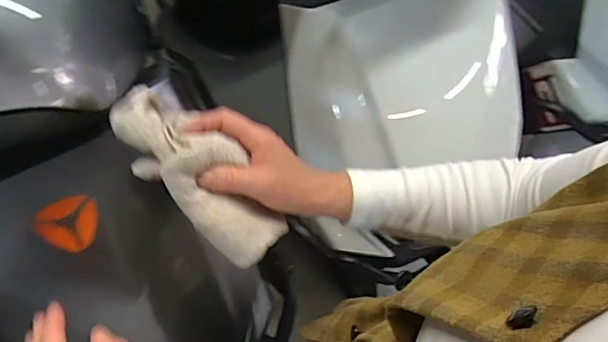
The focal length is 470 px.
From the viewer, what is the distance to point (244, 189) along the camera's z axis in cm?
41.9

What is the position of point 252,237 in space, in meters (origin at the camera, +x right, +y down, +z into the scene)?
(-0.046, 0.060, 0.417)

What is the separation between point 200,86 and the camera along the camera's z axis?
1.231 m

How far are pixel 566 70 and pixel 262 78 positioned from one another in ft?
2.281

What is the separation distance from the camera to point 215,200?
40.8 cm

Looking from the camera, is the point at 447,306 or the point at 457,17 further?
the point at 457,17

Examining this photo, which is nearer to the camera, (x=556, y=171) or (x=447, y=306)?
(x=447, y=306)

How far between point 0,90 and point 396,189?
35.2cm

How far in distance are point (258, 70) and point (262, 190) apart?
83.0 centimetres

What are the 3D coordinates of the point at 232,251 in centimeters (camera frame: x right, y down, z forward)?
(-6.4, 7.1, 41.3)

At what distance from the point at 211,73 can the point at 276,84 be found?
0.560 feet

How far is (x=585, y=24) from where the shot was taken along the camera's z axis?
94.6 cm

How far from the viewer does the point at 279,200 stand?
0.430 m

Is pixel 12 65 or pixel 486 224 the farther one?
pixel 486 224

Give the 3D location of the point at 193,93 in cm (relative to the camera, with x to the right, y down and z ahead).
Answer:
(-29.4, -20.6, 123.8)

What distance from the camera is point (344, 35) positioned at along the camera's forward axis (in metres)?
0.630

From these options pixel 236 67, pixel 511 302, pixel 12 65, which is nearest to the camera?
pixel 511 302

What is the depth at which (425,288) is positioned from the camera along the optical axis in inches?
11.93

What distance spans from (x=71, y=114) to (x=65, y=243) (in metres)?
0.148

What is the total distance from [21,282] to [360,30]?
559 mm

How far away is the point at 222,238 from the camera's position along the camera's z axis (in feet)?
1.340

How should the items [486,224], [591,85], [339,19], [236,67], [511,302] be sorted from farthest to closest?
[236,67] > [591,85] > [339,19] > [486,224] > [511,302]

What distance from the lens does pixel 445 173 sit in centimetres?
46.4
